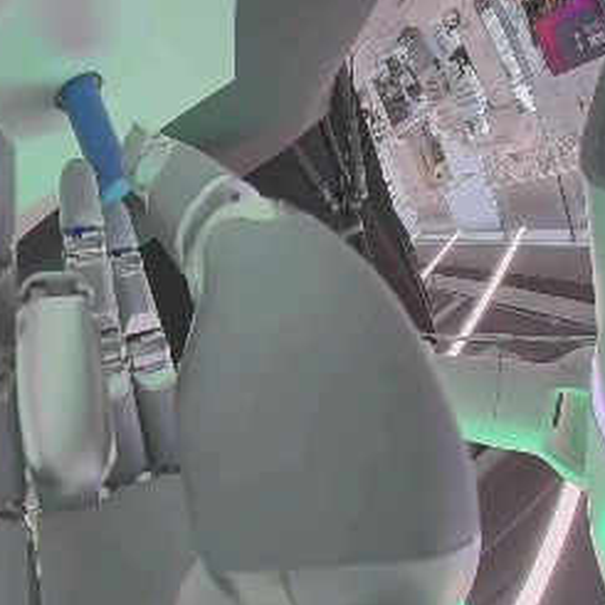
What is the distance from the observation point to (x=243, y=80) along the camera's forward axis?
0.23 metres

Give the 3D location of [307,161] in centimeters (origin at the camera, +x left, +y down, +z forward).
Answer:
(-1.7, -23.2, 67.6)

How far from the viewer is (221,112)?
0.26 m

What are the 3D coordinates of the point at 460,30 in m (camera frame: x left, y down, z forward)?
(-1.430, -1.722, 2.334)

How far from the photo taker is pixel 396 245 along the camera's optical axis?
1677 millimetres

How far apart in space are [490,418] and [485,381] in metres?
0.04

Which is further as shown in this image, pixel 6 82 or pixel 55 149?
pixel 55 149

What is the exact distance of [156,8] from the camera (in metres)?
0.10

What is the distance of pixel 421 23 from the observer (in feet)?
7.11

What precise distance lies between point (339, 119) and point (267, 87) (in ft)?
1.41

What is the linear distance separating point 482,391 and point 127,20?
1.469 ft

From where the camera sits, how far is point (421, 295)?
173.7 cm

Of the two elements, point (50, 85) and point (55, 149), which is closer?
point (50, 85)

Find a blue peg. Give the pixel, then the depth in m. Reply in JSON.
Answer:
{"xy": [90, 134], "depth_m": 0.099}

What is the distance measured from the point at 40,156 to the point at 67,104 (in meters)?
0.05

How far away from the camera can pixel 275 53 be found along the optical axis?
221 mm

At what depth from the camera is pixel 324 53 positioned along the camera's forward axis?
0.29 m
